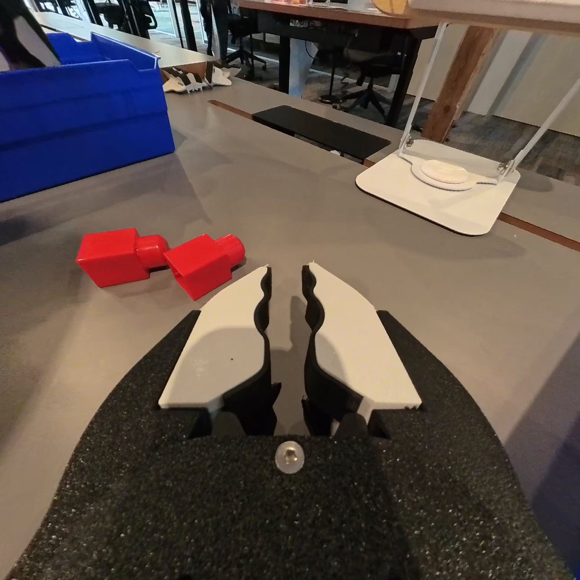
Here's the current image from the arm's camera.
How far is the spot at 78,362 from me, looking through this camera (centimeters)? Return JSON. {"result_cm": 16.2}
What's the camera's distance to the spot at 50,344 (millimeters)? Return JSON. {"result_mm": 169}
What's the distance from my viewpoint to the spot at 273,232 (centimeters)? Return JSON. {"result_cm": 25.6}
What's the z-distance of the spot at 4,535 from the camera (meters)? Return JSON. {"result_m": 0.112}
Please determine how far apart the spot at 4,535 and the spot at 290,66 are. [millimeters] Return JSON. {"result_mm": 2883}
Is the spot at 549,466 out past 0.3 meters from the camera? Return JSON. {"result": false}
